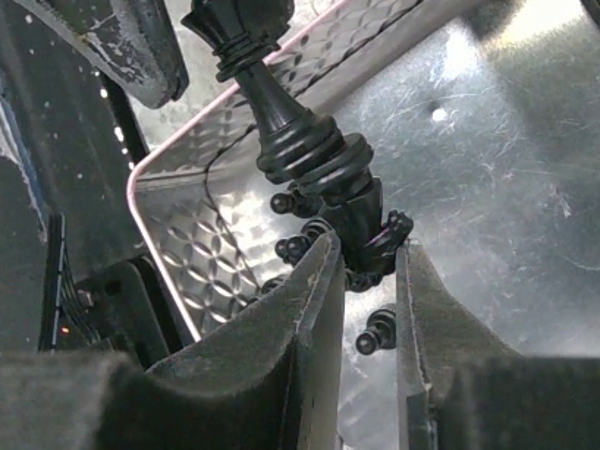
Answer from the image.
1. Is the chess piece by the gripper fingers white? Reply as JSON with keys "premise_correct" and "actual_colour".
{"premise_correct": false, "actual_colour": "black"}
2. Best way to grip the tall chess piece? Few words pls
Gently, around its narrow stem
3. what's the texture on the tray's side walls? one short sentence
The side walls have a raised, dimpled pattern of repeating shapes.
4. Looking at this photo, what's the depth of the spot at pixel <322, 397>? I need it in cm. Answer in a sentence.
It's about 9.8 centimetres away.
